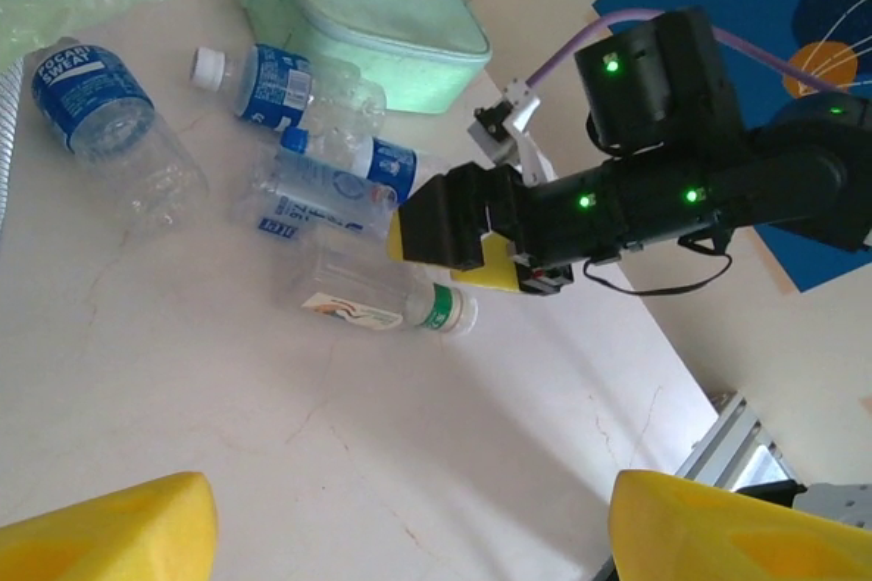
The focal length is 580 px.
Seen from the camera, which direction should I sweep my arm to get from the blue-labelled bottles at 333,175 over to the Pocari Sweat bottle at 109,119: left or right? left
Panning which way, right or left, would bring the Pocari Sweat bottle at 109,119 through the centre of the view before it exits? left
